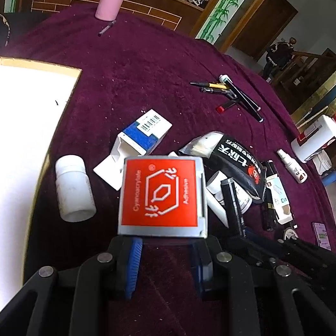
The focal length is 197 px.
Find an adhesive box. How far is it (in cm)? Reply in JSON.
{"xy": [162, 198], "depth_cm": 9.2}
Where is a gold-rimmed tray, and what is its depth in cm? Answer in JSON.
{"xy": [74, 76], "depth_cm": 21.4}
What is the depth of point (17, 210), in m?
0.142
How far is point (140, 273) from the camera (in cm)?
17.0
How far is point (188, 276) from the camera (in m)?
0.188
